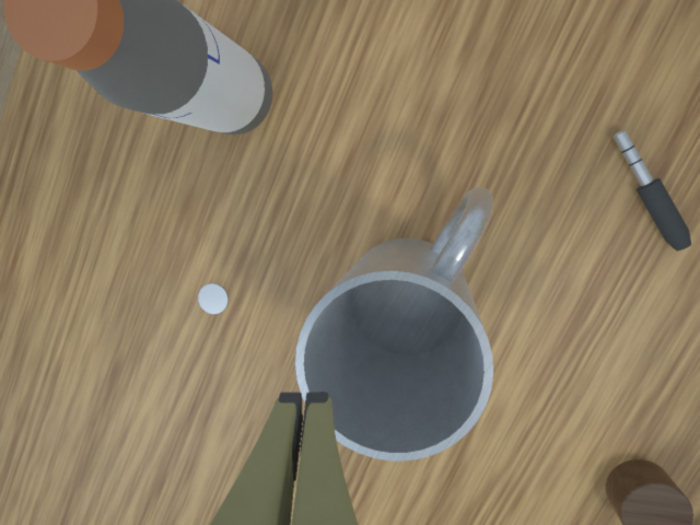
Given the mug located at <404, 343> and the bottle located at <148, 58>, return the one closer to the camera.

The bottle

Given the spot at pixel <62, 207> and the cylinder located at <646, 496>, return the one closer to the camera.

The cylinder located at <646, 496>

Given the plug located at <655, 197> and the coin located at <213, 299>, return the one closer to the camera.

The plug

